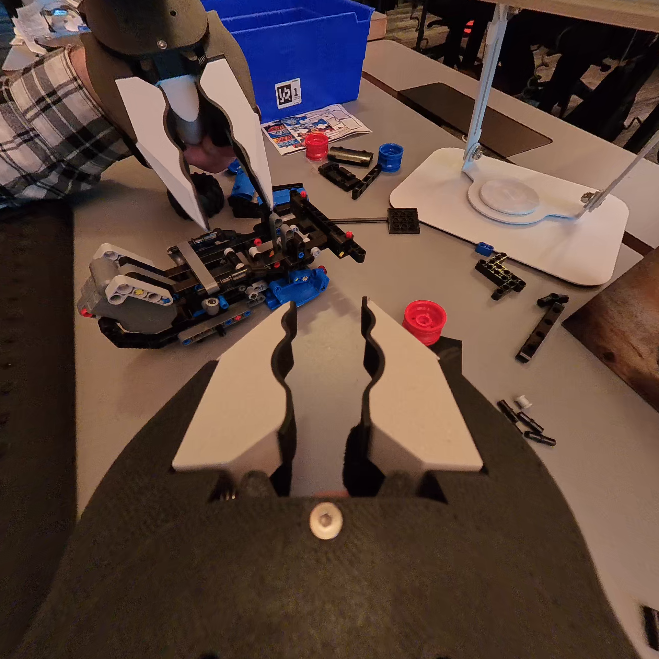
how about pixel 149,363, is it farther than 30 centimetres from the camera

No.

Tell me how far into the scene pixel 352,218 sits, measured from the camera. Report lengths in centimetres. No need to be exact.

Pixel 352,218 sits 31 centimetres from the camera.

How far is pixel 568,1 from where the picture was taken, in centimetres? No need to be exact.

In this image, the depth of pixel 568,1 is roughly 18 centimetres.

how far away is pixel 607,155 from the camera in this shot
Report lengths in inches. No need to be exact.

From the viewpoint of this photo, pixel 607,155 is 15 inches away.

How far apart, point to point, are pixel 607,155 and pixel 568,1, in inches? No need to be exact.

From pixel 607,155 to pixel 568,1 it is 12 inches.

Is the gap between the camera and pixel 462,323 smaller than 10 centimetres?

No.

